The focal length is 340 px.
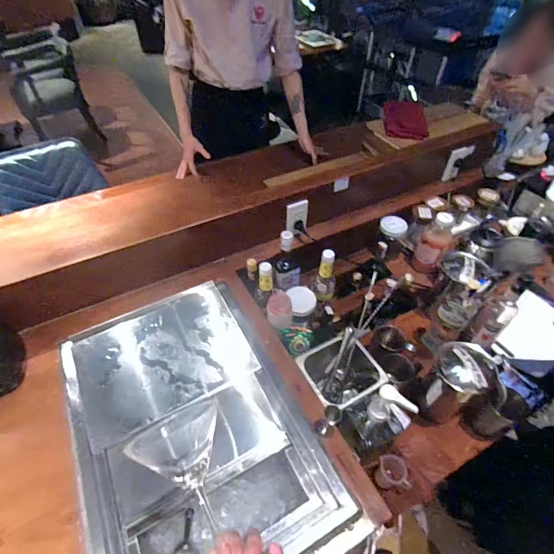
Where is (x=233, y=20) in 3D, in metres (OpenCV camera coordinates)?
(-0.148, -0.878, 1.177)

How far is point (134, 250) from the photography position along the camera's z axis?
905mm

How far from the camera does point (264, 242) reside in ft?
3.38

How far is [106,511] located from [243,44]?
55.33 inches

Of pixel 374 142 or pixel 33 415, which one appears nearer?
pixel 33 415

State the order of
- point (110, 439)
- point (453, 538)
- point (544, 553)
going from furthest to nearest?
point (453, 538)
point (544, 553)
point (110, 439)

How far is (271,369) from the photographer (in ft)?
2.60

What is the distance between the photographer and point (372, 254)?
3.814 ft

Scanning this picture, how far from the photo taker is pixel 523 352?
1.12 m

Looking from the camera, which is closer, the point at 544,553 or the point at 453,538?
the point at 544,553

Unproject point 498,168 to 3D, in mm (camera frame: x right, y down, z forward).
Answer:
(816, -397, 1266)

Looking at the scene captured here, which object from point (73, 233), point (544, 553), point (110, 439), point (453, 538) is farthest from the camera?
point (453, 538)

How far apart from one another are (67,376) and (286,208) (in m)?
0.71

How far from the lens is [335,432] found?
0.70 metres

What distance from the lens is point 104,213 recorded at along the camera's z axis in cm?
95.5

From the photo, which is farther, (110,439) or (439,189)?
(439,189)

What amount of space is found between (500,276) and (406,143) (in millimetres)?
587

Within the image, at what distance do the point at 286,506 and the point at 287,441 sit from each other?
15.8cm

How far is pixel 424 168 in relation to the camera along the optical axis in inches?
49.05

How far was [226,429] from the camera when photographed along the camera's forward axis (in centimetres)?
72.9

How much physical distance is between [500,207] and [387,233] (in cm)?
49.8

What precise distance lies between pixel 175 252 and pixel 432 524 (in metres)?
1.32

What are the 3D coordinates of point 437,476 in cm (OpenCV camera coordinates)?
(36.8, 45.7, 79.0)
